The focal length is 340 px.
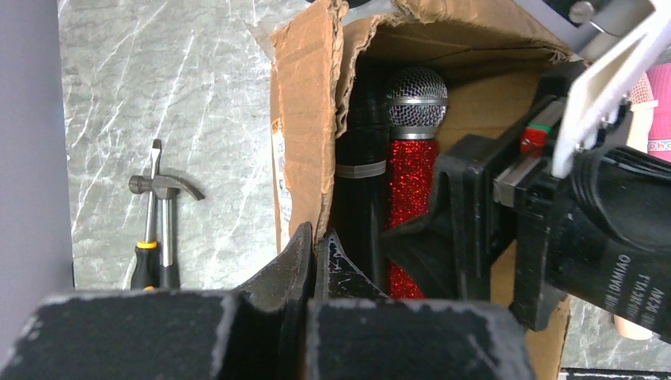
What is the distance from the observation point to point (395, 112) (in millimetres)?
239

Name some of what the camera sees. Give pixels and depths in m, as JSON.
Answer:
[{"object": "screwdriver", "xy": [146, 253], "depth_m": 0.323}, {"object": "small hammer", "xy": [166, 199], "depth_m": 0.320}]

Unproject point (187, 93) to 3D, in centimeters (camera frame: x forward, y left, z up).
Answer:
(32.2, 14.0, 9.4)

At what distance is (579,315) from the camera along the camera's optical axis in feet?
1.06

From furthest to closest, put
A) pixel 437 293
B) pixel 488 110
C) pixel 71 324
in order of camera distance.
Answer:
pixel 488 110, pixel 437 293, pixel 71 324

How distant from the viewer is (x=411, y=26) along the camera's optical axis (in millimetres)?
148

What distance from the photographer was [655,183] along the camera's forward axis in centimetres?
10.9

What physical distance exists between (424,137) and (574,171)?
141mm

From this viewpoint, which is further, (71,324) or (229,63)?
(229,63)

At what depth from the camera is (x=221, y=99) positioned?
322mm

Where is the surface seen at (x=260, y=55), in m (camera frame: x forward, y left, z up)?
(0.316, 0.069, 0.127)

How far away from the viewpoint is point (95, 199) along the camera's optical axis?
337 millimetres

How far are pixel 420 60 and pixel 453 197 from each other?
135mm

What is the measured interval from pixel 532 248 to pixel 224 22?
0.32 m

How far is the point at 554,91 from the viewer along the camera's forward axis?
14.4 centimetres

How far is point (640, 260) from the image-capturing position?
105 mm

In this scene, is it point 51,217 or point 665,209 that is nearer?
point 665,209

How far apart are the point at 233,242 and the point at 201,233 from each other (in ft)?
0.11
